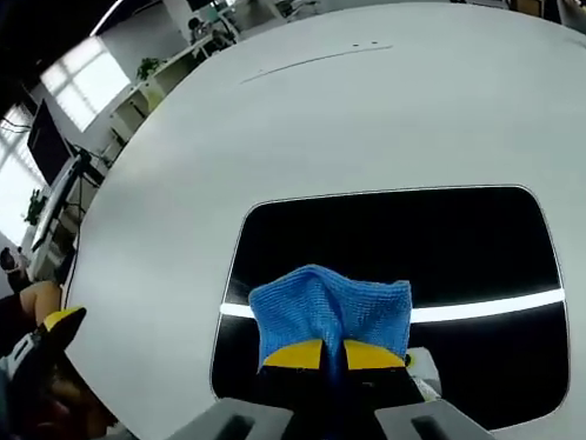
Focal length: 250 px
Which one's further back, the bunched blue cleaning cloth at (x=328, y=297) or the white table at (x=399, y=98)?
The white table is further.
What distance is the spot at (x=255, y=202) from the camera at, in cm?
Close to 22.2 cm.
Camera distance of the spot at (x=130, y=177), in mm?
Somewhere near 432 mm.
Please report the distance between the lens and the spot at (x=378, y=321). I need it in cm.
Somewhere near 10.2 cm.
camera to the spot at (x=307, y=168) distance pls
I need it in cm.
That's 22.1 cm.
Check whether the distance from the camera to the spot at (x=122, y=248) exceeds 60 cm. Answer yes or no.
no
